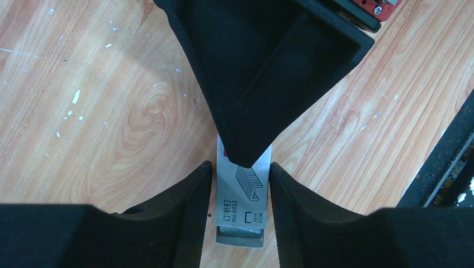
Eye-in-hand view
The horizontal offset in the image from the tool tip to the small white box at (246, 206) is 4 millimeters to the right.
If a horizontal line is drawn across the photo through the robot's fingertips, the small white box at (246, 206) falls below it.
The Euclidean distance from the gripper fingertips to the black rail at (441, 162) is 134 millimeters.
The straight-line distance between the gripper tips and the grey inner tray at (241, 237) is 44 millimeters.
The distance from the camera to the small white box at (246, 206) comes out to 138 millimeters.
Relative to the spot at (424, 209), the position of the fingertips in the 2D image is higher.
